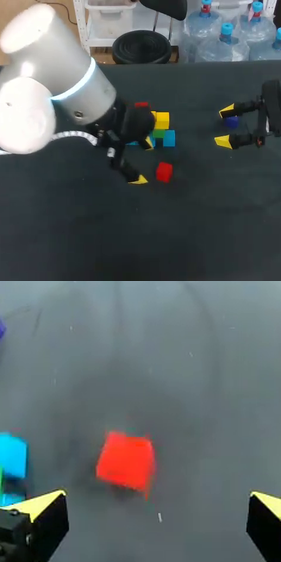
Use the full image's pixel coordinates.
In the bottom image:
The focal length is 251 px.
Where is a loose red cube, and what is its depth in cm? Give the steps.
Location: (125, 461)
Edges: (119, 486), (136, 438)
Size in pixels = sqrt((136 - 119)^2 + (486 - 438)^2) = 51 px
True size ≈ 3.4 cm
Distance = focal length * true size / size in pixels = 251 * 3.4 / 51 = 16.7 cm
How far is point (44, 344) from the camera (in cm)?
25.5
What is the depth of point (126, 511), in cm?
17.2
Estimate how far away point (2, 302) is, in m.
0.311
